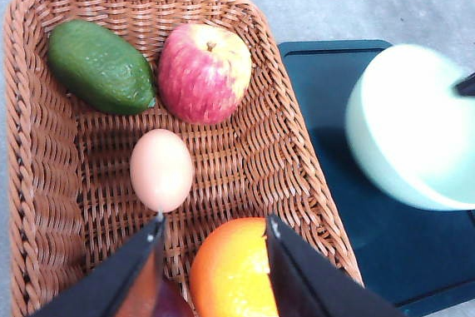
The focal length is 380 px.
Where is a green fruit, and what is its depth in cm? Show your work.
Pixel: (95, 63)
Opposite edges: (83, 98), (122, 38)
Apparent span = sqrt((122 - 83)^2 + (98 - 38)^2) = 72 px
Physical span: about 5.2 cm
Depth = focal length * physical span / apparent span = 380 * 5.2 / 72 = 27.4 cm
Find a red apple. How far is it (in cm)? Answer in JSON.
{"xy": [204, 74], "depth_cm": 26.1}
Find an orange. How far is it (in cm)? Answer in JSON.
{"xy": [234, 299], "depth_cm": 21.3}
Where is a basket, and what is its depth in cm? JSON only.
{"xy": [74, 206], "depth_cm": 25.7}
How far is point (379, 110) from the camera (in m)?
0.35
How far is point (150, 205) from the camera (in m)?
0.25
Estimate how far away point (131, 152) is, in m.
0.29
